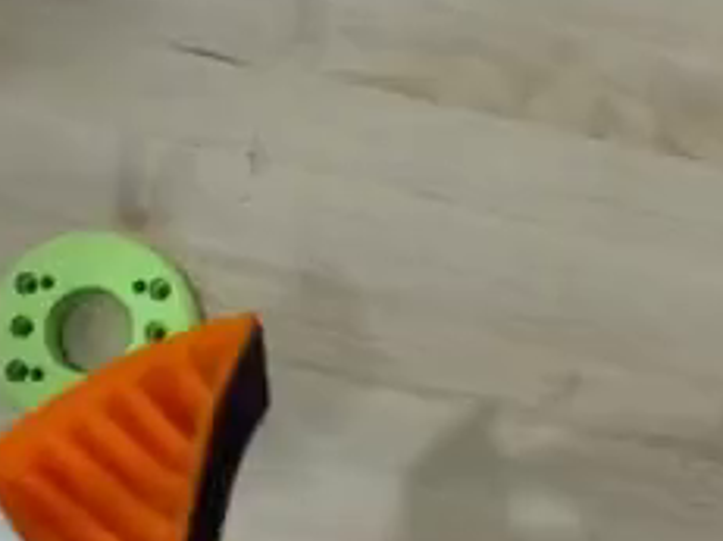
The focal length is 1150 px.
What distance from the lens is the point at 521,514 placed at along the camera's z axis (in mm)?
546

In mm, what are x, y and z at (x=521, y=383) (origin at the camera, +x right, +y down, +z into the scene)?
(79, 56, 557)

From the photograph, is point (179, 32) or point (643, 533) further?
point (179, 32)

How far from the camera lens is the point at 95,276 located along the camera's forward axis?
55.5 cm

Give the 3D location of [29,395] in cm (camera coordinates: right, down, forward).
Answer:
(-15.1, 5.8, 54.9)

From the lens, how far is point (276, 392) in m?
0.564

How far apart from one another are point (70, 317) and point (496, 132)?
0.226 meters

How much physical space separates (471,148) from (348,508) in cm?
18.9

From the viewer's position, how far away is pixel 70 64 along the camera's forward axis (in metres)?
0.599

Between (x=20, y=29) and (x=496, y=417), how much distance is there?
1.011ft

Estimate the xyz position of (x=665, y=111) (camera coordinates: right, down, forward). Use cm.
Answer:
(15.7, -8.3, 57.9)

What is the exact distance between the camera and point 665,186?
22.51 inches

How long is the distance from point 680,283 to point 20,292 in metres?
0.319

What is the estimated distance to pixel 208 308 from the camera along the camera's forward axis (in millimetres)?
572

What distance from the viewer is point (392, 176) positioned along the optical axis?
0.579m

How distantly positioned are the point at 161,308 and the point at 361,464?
0.120m

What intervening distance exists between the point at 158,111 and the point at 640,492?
1.002 feet

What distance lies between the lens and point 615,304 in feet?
1.844

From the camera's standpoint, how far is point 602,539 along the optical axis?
0.542 m
